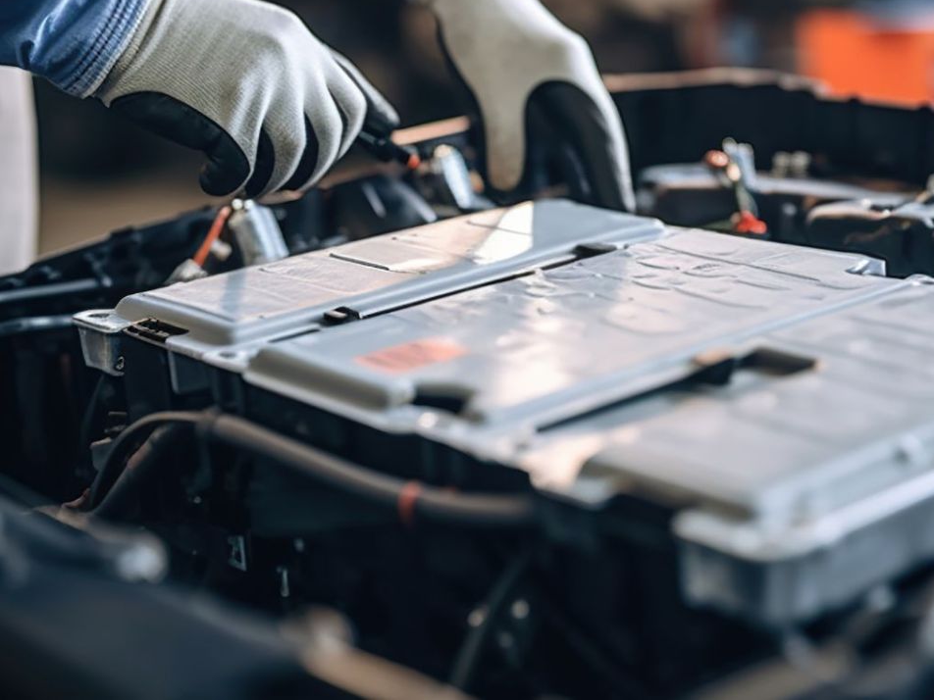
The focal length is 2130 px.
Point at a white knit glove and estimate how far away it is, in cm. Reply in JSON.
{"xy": [239, 87], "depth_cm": 143.1}
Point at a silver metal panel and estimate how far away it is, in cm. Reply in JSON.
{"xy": [571, 329], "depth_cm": 117.9}
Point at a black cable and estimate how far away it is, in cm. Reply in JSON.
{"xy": [328, 475], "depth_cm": 107.3}
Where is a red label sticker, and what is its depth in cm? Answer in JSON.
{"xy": [411, 354], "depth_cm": 115.0}
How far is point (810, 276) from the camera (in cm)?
127.1
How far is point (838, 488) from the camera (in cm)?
98.0
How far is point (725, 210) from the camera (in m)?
1.686
